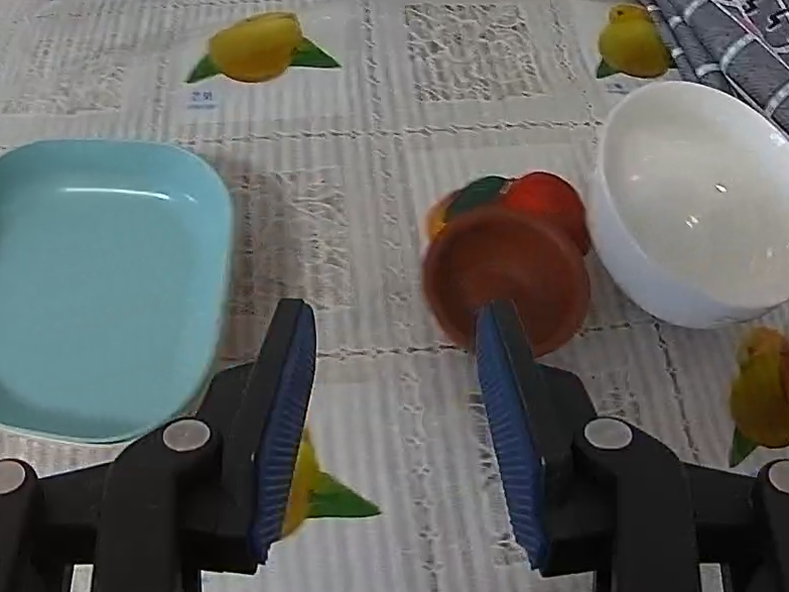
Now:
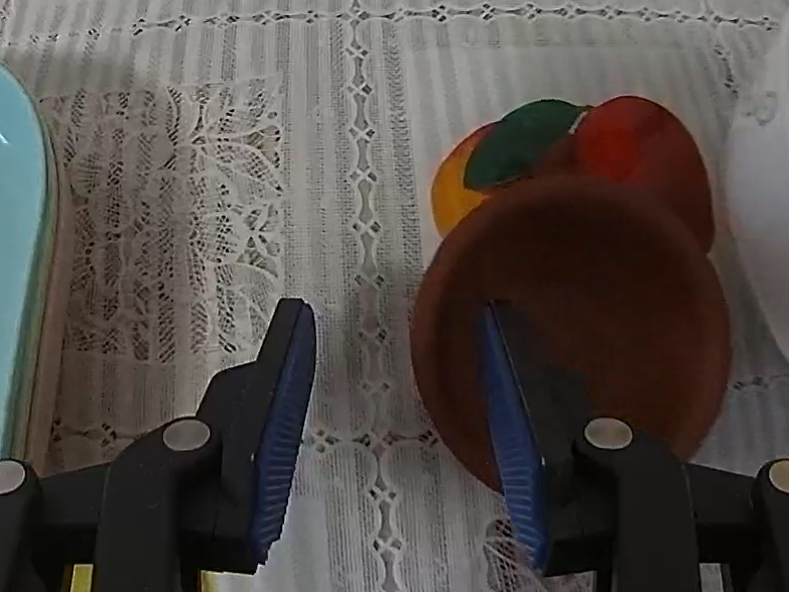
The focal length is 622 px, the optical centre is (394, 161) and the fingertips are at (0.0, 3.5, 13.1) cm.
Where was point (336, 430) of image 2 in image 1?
[381, 346]
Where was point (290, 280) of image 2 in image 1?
[353, 271]
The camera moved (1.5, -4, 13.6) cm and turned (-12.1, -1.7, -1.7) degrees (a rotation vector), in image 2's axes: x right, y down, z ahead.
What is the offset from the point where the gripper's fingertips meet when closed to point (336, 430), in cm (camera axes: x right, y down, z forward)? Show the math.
Match in image 1: (381, 346)
Lens distortion: significant, but it mostly cancels in the depth
With the camera's turn undone = (381, 346) rotated by (12.1, 1.7, 1.7) degrees = (396, 209)
Shift in y = 209 - 430 = -221 px
Pixels from centre = 209 - 161 = 48 px
Depth = (focal length * move down - pixels from centre * move ahead) / shift = (622 * (-4) - 48 * 13.6) / (-221) = (-2488 - 652.8) / (-221) = -3140.8 / (-221) = 14.2 cm
Right of the camera: about -1.4 cm
Down from the camera: about 6.6 cm
Offset = (right, down, depth) - fingertips = (-1.4, 6.6, 14.2) - (0.0, 3.5, 13.1) = (-1.4, 3.1, 1.1) cm
Would the fingertips close on that exact spot? no
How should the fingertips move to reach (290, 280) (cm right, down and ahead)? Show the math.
Match in image 1: (353, 271)
Lens distortion: small
With the camera's turn undone = (353, 271) rotated by (12.1, 1.7, 1.7) degrees = (371, 137)
Shift in y = 137 - 280 = -143 px
Pixels from centre = 137 - 161 = -24 px
Depth = (focal length * move down - pixels from centre * move ahead) / shift = (622 * (-4) - (-24) * 13.6) / (-143) = (-2488 - (-326.4)) / (-143) = -2161.6 / (-143) = 15.1 cm
Right of the camera = (x - centre x) * depth / focal length = (290 - 394) * 15.1 / 622 = -2.5 cm
Down from the camera = (y - centre y) * depth / focal length = (280 - 161) * 15.1 / 622 = 2.9 cm
Offset = (right, down, depth) - fingertips = (-2.5, 2.9, 15.1) - (0.0, 3.5, 13.1) = (-2.5, -0.6, 2.0) cm
Would the fingertips close on that exact spot? no
